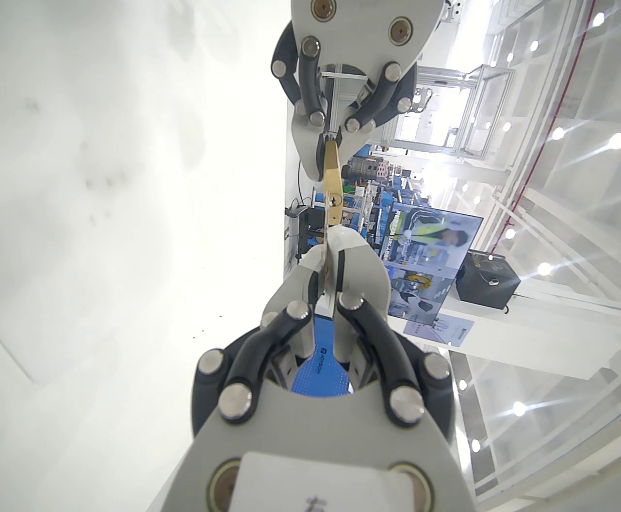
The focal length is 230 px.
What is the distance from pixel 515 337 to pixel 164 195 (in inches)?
134.24

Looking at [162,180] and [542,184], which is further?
[542,184]

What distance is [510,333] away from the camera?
2.458m

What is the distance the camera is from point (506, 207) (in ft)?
12.936

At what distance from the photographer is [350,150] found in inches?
6.05

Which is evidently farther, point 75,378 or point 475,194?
point 475,194

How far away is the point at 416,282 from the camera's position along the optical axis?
7.434 ft

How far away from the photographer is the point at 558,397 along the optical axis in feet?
10.297

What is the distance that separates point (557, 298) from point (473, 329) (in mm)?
1179

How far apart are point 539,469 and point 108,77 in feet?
18.043

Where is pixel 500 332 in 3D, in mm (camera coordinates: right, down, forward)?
(2020, 960, 2475)

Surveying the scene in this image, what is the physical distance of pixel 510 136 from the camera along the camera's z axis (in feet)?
13.496

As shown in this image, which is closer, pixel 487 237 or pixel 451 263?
pixel 451 263

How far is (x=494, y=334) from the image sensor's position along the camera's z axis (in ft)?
8.198

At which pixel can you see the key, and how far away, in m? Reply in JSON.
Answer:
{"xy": [333, 174], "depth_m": 0.141}

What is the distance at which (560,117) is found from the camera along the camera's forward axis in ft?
10.933

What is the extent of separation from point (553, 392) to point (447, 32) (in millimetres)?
6869

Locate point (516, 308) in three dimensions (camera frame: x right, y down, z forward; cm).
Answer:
(224.5, 71.6, 253.2)
